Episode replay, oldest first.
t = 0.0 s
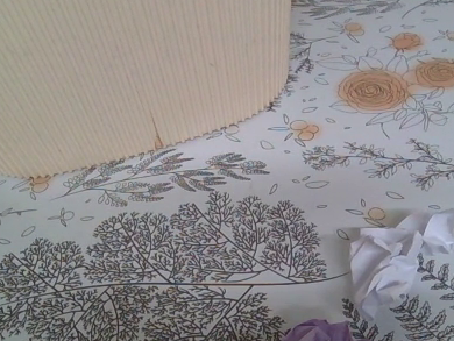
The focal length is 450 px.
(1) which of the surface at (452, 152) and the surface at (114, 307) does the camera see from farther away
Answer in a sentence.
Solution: In this photo, of the surface at (452, 152) and the surface at (114, 307), the more distant one is the surface at (452, 152).
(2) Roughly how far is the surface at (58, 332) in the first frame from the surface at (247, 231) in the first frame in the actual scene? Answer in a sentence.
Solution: The surface at (58, 332) in the first frame and the surface at (247, 231) in the first frame are 9.1 cm apart.
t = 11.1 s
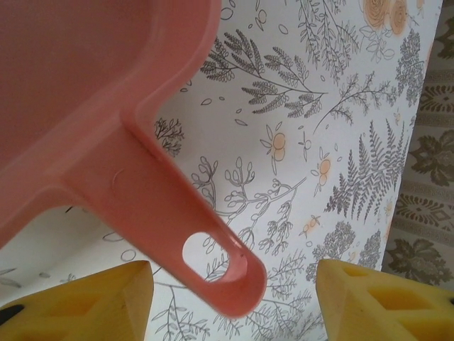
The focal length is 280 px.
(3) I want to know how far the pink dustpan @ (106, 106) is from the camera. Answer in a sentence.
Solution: In this image, the depth of the pink dustpan @ (106, 106) is roughly 9.3 cm.
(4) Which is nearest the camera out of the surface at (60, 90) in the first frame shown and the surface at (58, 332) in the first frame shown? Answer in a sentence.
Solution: Between the surface at (60, 90) in the first frame shown and the surface at (58, 332) in the first frame shown, the one closer to the camera is the surface at (58, 332) in the first frame shown.
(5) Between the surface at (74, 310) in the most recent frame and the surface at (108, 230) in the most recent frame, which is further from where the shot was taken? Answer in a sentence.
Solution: For the surface at (108, 230) in the most recent frame versus the surface at (74, 310) in the most recent frame, the deeper object is the surface at (108, 230) in the most recent frame.
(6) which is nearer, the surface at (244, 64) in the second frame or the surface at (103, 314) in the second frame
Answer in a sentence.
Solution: Of the surface at (244, 64) in the second frame and the surface at (103, 314) in the second frame, the one in front from the camera's view is the surface at (103, 314) in the second frame.
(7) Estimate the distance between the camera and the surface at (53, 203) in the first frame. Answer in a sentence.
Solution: The surface at (53, 203) in the first frame has a depth from the camera of 23.6 cm.
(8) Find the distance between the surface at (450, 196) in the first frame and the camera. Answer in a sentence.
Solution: Measured from the camera, the surface at (450, 196) in the first frame is 20.3 cm away.
